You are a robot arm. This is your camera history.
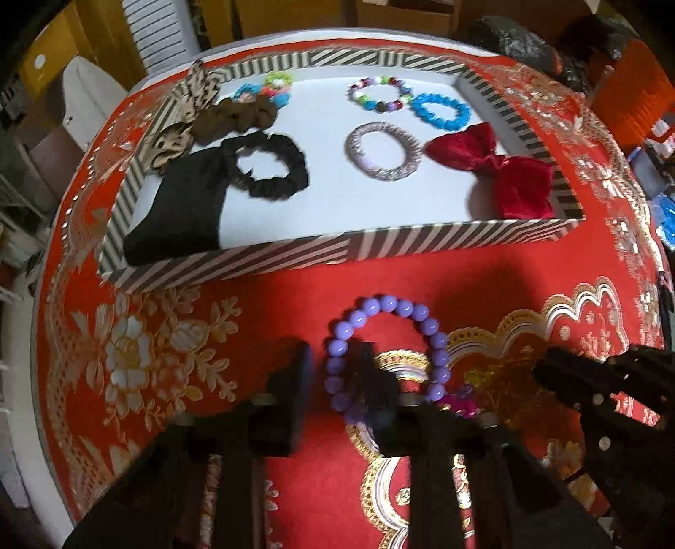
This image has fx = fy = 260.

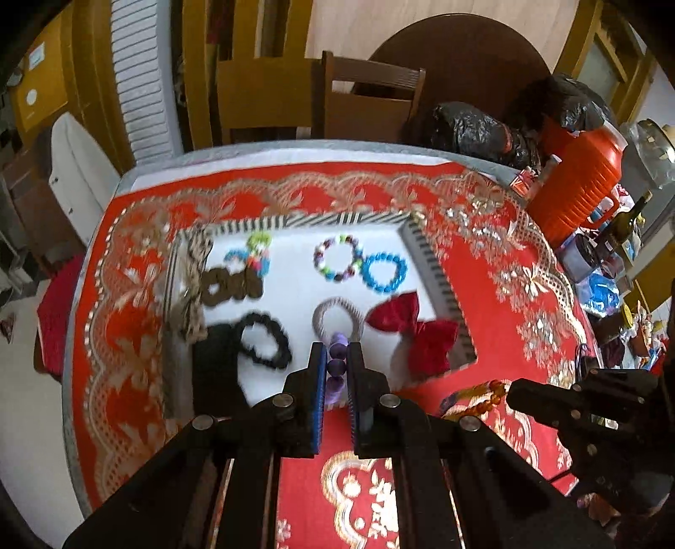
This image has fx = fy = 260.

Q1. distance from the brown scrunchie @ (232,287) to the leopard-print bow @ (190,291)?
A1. roughly 51 millimetres

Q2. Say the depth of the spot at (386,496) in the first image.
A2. roughly 102 millimetres

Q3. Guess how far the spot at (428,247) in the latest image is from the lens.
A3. roughly 336 millimetres

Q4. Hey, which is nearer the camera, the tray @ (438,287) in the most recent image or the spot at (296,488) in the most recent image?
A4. the spot at (296,488) in the most recent image

